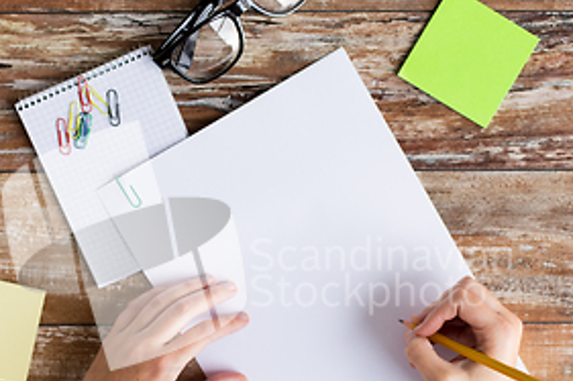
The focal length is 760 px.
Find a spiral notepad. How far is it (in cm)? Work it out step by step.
Position in the image: (102, 149)
Edge pixels: (96, 282), (119, 58)
Span in pixels = √((119 - 96)² + (282 - 58)²) = 225 px
Real span ≈ 17.8 cm
Depth = focal length · real span / span in pixels = 760 · 17.8 / 225 = 60.1 cm
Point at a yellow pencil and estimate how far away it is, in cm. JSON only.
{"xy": [514, 373], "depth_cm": 52.0}
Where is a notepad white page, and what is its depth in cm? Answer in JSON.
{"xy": [349, 327], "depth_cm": 60.6}
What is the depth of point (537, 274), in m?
0.610
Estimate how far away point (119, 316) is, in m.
0.598
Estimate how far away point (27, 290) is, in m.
0.606
